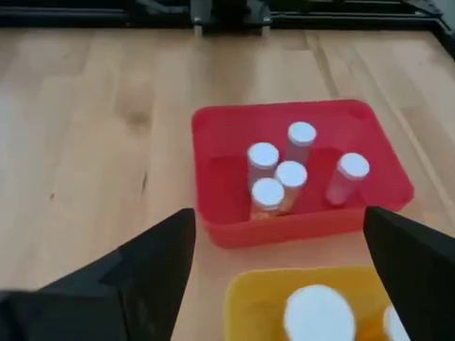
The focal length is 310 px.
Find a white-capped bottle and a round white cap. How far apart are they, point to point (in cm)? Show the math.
White-capped bottle: pixel (352, 171), depth ≈ 27.4 cm
Round white cap: pixel (263, 152), depth ≈ 27.7 cm
Offset across the image ≈ 8.2 cm
Depth offset = 27.7 - 27.4 = 0.3 cm
Distance = √(offset across the image² + depth offset²) = √(8.2² + 0.3²) = 8.2 cm
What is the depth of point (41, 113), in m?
0.360
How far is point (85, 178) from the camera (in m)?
0.314
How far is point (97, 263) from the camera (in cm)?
6.6
